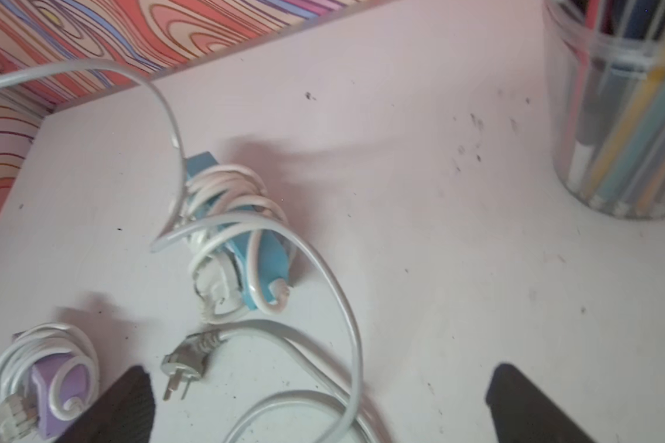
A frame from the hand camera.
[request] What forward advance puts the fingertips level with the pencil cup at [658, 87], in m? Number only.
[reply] 0.085
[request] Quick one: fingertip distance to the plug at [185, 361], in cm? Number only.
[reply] 27.6
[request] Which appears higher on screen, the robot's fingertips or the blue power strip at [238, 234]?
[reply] the blue power strip at [238, 234]
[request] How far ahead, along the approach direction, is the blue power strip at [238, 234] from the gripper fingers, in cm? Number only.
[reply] 17.8
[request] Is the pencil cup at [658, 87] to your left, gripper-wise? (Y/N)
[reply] N
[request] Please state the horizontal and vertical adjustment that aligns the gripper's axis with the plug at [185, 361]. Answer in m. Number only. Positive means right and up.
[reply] -0.112, -0.195
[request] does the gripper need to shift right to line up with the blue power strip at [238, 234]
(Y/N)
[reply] N
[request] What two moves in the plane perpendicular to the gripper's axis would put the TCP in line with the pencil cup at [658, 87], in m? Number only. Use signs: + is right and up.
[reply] 0.129, 0.045
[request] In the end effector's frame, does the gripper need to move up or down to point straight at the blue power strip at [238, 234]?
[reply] down
